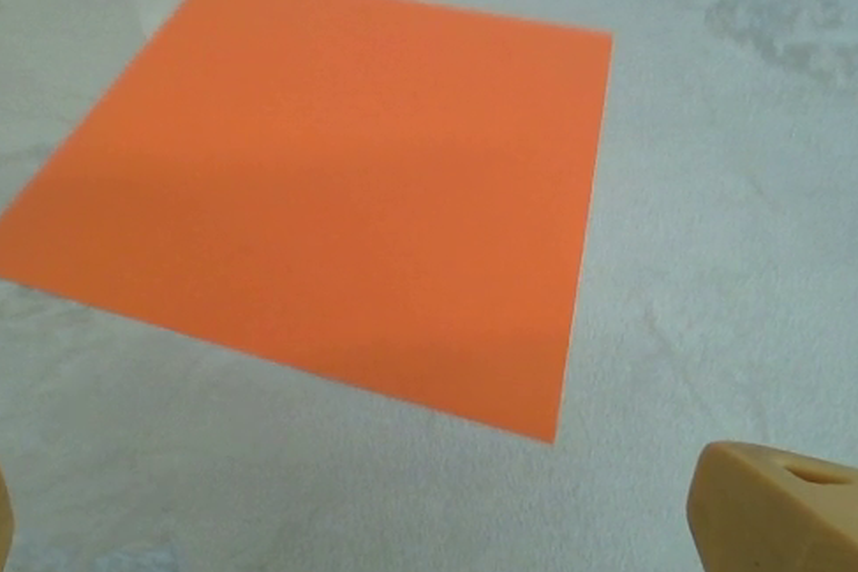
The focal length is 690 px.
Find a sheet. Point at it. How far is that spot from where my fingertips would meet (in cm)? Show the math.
Where the fingertips would meet: at (342, 478), depth: about 9.4 cm
Sheet: at (328, 180), depth: about 25.0 cm
Forward = object depth - fingertip depth = 25.0 - 9.4 = 15.6 cm
Right of the fingertips: about -0.4 cm
Down from the fingertips: about -5.1 cm
Distance = sqrt(forward^2 + right^2 + down^2) = sqrt(15.6^2 + (-0.4)^2 + (-5.1)^2) = 16.4 cm
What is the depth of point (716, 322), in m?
0.21
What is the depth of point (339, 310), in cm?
21.4
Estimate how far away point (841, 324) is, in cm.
20.6
